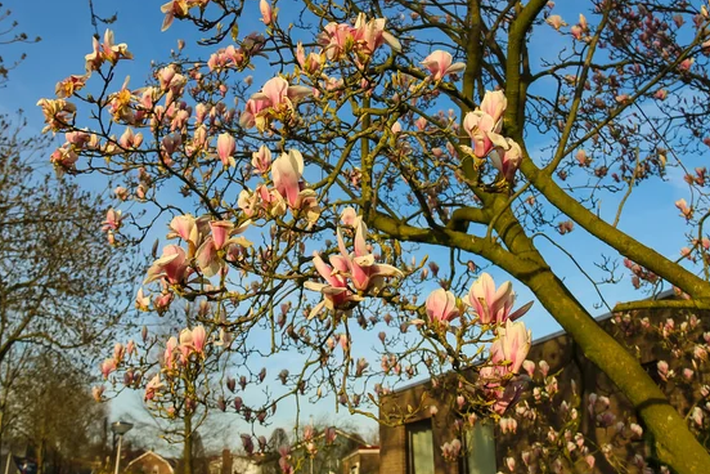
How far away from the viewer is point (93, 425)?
34.8m

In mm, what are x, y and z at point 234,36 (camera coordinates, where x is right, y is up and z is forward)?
(-621, 1034, 3162)

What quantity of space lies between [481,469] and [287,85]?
1161cm

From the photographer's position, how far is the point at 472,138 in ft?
6.58

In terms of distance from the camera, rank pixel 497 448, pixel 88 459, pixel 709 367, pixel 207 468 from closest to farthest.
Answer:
pixel 709 367 → pixel 497 448 → pixel 207 468 → pixel 88 459

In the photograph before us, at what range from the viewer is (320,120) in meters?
2.82

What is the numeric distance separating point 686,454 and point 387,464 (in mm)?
12832

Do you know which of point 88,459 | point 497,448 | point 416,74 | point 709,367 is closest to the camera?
point 416,74

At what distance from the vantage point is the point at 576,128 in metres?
5.92

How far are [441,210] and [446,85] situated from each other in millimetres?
2347

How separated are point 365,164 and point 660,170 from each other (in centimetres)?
414

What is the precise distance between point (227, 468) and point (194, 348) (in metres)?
25.2

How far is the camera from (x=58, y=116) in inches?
112

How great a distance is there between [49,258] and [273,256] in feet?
30.5

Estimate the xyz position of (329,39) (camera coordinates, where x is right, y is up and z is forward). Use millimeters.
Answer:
(-102, 808, 2497)

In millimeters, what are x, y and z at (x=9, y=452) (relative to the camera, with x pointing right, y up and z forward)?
(-22167, -13832, 39371)

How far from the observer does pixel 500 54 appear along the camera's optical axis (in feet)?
17.7

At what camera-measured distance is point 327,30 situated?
96.1 inches

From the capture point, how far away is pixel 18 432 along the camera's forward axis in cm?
2326

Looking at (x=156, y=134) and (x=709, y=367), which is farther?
(x=709, y=367)

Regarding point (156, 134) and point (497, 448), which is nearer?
point (156, 134)

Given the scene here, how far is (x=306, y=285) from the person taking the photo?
169 cm

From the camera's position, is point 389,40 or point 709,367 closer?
point 389,40
